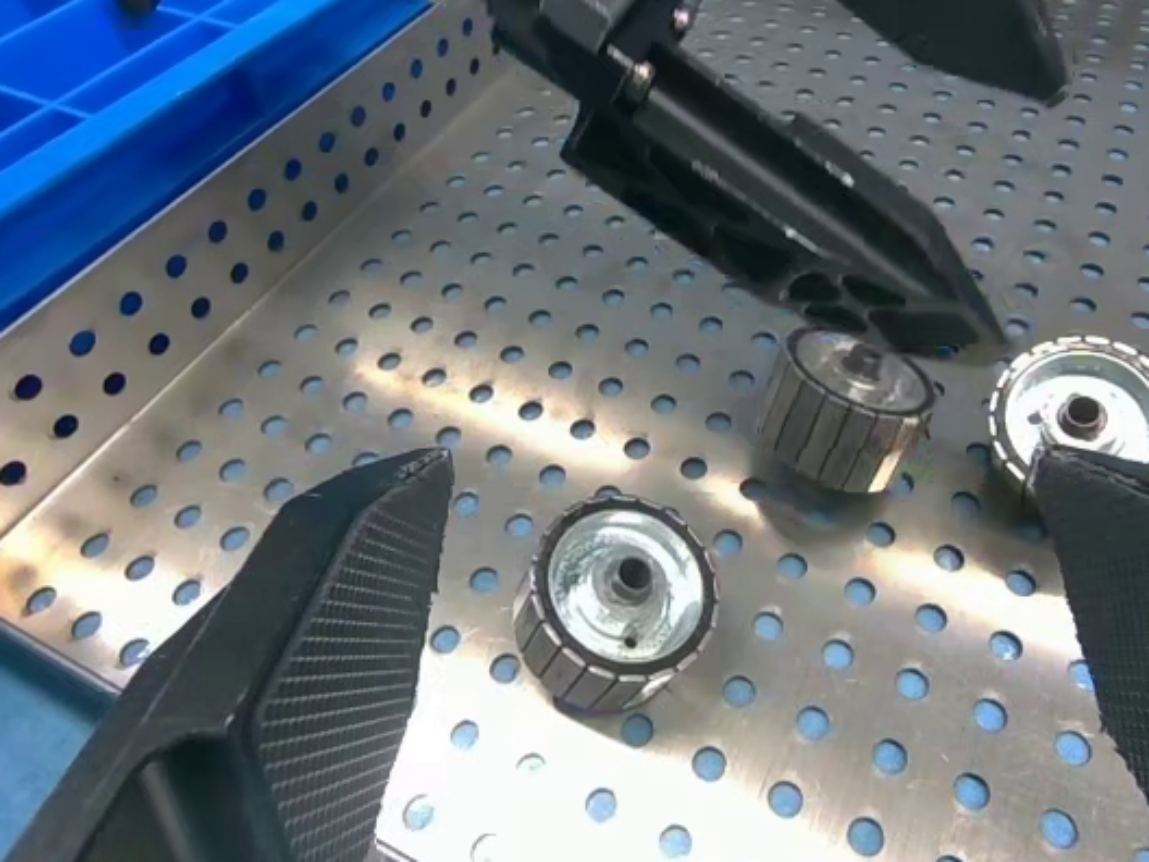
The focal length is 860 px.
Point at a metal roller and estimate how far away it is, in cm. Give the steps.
Position in the image: (845, 410)
Endpoints: (768, 384), (914, 441)
Apparent size = sqrt((914 - 768)^2 + (441 - 384)^2) = 157 px
Physical size ≈ 3.5 cm
Distance = focal length * physical size / apparent size = 860 * 3.5 / 157 = 19.2 cm
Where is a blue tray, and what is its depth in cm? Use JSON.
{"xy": [92, 133], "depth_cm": 22.3}
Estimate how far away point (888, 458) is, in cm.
19.7
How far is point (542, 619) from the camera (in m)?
0.162
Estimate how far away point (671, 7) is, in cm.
13.5
